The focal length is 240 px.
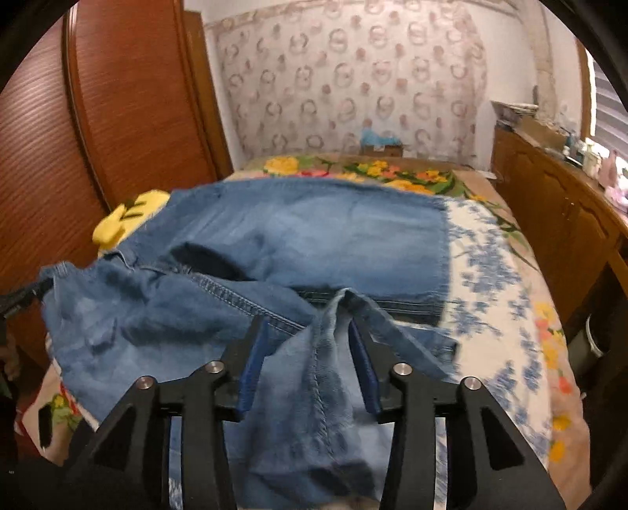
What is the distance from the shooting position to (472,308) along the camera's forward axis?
191 millimetres

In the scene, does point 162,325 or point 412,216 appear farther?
point 412,216

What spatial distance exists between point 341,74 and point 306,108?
43.4 cm

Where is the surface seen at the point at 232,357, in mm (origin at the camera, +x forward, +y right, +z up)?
(82, -28, -36)

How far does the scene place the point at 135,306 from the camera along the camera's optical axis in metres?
0.21

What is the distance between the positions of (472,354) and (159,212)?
1.851 ft

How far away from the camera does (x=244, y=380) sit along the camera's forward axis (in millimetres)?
71

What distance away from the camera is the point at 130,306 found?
214 millimetres

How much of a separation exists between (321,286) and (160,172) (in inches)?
43.79

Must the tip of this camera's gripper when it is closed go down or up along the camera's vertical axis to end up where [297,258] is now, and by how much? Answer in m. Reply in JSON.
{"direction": "up", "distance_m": 0.038}

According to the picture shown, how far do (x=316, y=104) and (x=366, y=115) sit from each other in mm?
428

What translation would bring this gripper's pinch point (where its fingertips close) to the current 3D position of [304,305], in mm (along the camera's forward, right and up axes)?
(54, -3, 2)

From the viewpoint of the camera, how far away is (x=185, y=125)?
3.394 ft

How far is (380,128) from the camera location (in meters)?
1.74

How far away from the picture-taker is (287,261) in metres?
0.24

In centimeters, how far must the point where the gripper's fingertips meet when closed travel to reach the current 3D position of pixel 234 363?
5.7

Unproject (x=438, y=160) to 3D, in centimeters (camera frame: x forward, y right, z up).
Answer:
(171.5, 112.2, 85.1)

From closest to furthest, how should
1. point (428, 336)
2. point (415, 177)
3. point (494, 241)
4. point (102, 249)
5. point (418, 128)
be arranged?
point (428, 336) < point (494, 241) < point (102, 249) < point (415, 177) < point (418, 128)

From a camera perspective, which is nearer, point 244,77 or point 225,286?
point 225,286

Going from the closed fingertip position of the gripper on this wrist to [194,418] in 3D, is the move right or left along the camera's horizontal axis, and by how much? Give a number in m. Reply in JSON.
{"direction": "left", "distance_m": 0.032}

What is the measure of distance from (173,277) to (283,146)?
2158mm

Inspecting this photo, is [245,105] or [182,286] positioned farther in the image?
[245,105]

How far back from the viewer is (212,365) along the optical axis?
7.4cm

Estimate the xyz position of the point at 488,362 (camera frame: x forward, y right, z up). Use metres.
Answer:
(0.148, 0.153, -0.087)

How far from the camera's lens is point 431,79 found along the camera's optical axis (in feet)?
4.26

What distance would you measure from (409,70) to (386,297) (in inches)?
79.59

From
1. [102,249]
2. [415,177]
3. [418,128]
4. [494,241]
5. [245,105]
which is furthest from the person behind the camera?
[245,105]
